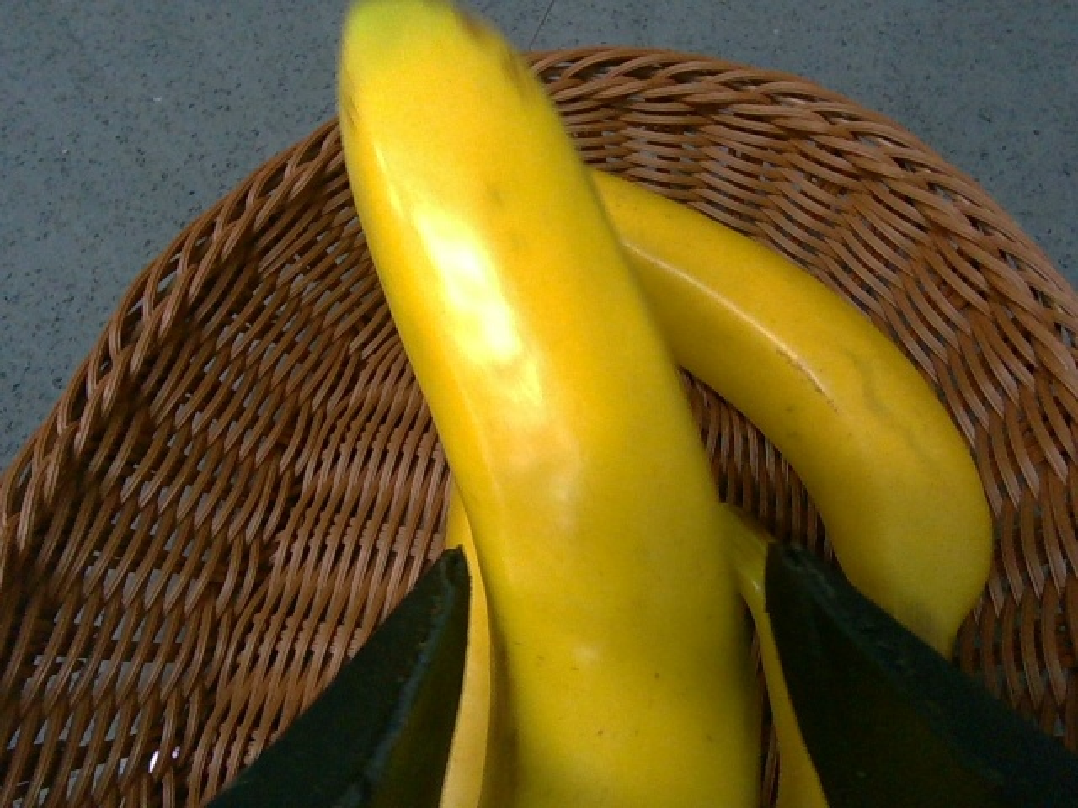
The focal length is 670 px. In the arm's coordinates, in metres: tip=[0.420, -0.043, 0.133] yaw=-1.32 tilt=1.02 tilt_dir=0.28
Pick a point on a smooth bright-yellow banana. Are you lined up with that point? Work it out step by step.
Smooth bright-yellow banana: at (539, 473)
Where the gripper would land, going straight down: (592, 562)
Offset right in the image ≈ -0.007 m
Offset up in the image ≈ 0.007 m
Image right, in the arm's axes = (cos(yaw), sin(yaw)) = (cos(-1.32), sin(-1.32)) = (0.248, -0.969)
Image up, in the arm's axes = (-sin(yaw), cos(yaw)) = (0.969, 0.248)
Move = offset right × image right + offset up × image up = -0.007 × (0.248, -0.969) + 0.007 × (0.969, 0.248) = (0.005, 0.009) m
Target = tip + move = (0.420, -0.043) + (0.005, 0.009) = (0.425, -0.034) m
Distance to move = √(0.005² + 0.009²) = 0.010 m
Lined up (within 0.02 m)? 0.010 < 0.02, so yes
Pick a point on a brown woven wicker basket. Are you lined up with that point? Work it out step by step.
Brown woven wicker basket: at (202, 438)
Where the gripper would land, going straight down: (592, 562)
Offset right in the image ≈ -0.108 m
Offset up in the image ≈ 0.055 m
Image right, in the arm's axes = (cos(yaw), sin(yaw)) = (cos(-1.32), sin(-1.32)) = (0.248, -0.969)
Image up, in the arm's axes = (-sin(yaw), cos(yaw)) = (0.969, 0.248)
Move = offset right × image right + offset up × image up = -0.108 × (0.248, -0.969) + 0.055 × (0.969, 0.248) = (0.027, 0.118) m
Target = tip + move = (0.420, -0.043) + (0.027, 0.118) = (0.447, 0.075) m
Distance to move = √(0.027² + 0.118²) = 0.121 m
Lined up (within 0.02 m)? 0.121 ≥ 0.02, so no
